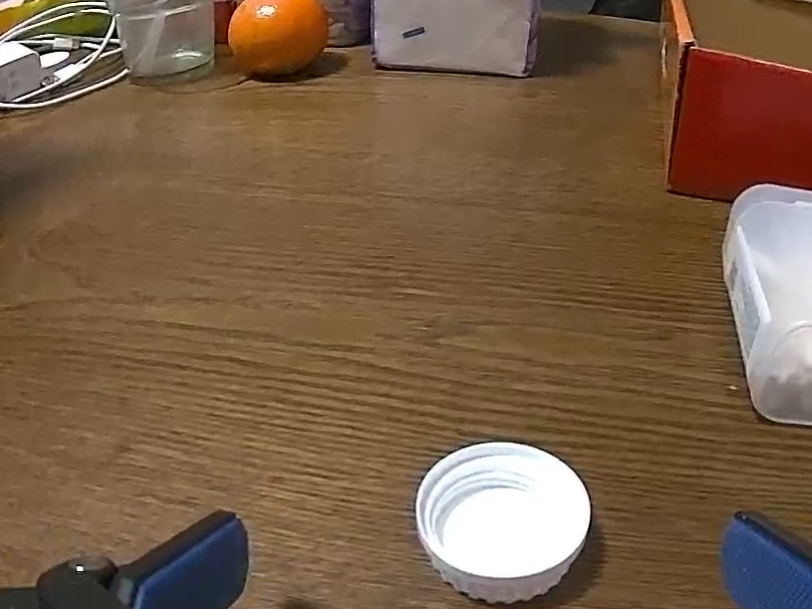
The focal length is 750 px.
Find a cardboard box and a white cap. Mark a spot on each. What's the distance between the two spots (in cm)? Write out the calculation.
Cardboard box: at (797, 91), depth ≈ 28.3 cm
White cap: at (503, 513), depth ≈ 17.1 cm
Gap in the image plane ≈ 19.2 cm
Depth gap = 28.3 - 17.1 = 11.2 cm
Straight-line distance = sqrt(gap in the image plane^2 + depth gap^2) = sqrt(19.2^2 + 11.2^2) = 22.2 cm
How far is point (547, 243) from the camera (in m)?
0.292
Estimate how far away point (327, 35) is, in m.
0.439
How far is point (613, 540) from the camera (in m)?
0.184
